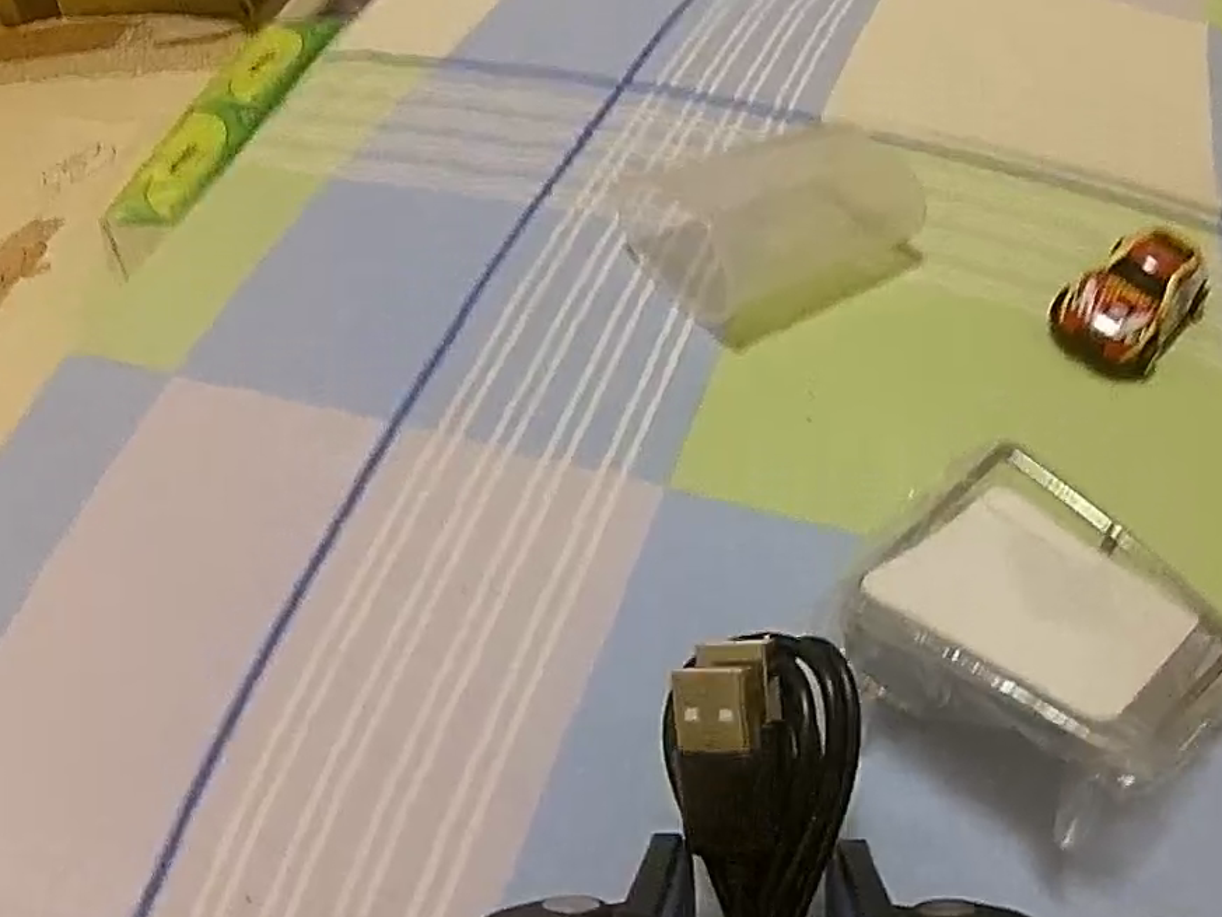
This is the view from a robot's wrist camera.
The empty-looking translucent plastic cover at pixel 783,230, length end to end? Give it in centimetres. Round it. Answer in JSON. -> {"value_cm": 8}
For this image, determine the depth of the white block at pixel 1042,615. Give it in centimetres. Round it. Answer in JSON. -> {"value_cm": 19}
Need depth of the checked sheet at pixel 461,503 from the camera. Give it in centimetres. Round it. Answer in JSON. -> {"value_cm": 24}
